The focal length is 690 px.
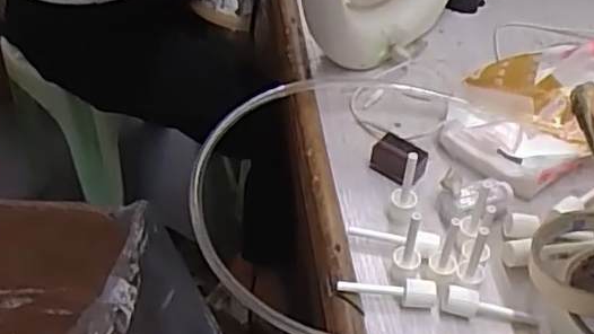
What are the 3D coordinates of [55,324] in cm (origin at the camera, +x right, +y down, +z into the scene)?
(-35.9, 23.5, 102.8)

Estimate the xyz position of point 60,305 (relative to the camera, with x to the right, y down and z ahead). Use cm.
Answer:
(-34.3, 20.1, 100.4)

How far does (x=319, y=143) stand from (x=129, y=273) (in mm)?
320

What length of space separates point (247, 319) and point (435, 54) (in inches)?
26.49

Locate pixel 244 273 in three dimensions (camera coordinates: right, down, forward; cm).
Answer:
(-8.9, 18.1, 116.4)

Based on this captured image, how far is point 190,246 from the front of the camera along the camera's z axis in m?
1.169

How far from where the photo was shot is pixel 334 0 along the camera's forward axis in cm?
56.8

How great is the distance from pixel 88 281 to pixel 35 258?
3.18 inches

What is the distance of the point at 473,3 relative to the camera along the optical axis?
68.7 cm

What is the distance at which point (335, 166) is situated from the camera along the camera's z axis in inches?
22.08

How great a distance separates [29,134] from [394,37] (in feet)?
3.757

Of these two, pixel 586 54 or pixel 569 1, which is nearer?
pixel 586 54

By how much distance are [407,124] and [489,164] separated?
91 millimetres

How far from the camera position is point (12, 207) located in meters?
0.850

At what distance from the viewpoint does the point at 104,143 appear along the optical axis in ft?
3.908

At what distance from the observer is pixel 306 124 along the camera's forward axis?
57.8 centimetres

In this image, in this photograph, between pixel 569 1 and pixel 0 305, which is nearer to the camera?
pixel 569 1

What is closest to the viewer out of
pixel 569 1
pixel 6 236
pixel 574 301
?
pixel 574 301

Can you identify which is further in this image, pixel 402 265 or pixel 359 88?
pixel 359 88

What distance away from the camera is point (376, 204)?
0.523m

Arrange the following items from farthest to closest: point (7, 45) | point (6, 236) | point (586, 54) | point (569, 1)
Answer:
point (7, 45), point (6, 236), point (569, 1), point (586, 54)

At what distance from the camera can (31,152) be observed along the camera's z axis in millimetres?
1548
